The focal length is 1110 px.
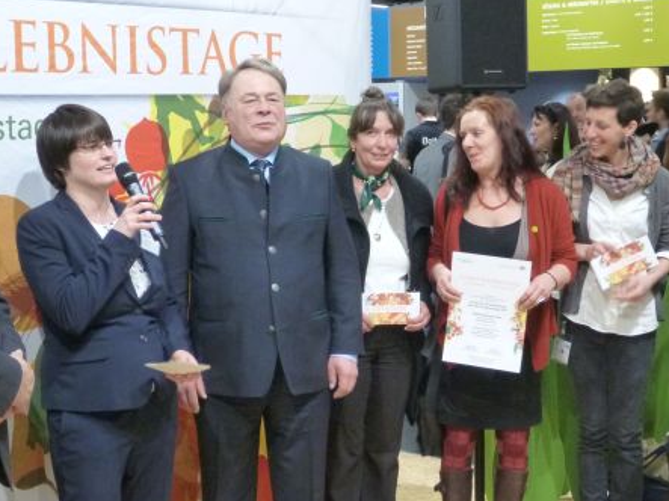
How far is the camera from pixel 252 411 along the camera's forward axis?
313 cm

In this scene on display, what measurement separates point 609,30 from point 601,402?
261 inches

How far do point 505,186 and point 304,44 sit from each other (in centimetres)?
79

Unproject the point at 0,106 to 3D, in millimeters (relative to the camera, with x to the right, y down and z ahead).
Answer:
(-841, -363, 2847)

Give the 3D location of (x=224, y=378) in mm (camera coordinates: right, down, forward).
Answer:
(-300, 348, 3041)

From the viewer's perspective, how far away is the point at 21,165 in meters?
2.90

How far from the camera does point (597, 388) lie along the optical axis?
3667 millimetres

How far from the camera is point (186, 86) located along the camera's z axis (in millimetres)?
3295

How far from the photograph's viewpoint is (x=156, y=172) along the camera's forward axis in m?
3.24

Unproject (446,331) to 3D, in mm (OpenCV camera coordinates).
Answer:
(356, 257, 3534)

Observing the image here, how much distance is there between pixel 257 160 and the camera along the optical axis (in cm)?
309

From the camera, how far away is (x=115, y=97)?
10.2ft

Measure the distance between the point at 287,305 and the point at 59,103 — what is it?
2.64 feet

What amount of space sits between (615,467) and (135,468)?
1.72 metres

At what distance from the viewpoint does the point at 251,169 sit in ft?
10.1

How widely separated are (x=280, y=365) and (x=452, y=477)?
892 mm

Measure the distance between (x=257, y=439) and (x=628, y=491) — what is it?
1337mm

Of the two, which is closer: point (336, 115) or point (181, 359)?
point (181, 359)

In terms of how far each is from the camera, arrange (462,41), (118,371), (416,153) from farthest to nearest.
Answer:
1. (416,153)
2. (462,41)
3. (118,371)

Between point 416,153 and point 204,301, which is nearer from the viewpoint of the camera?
point 204,301

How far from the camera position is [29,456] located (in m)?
2.97

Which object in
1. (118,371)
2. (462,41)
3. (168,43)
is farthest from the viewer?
(462,41)

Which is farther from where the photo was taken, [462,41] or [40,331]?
[462,41]
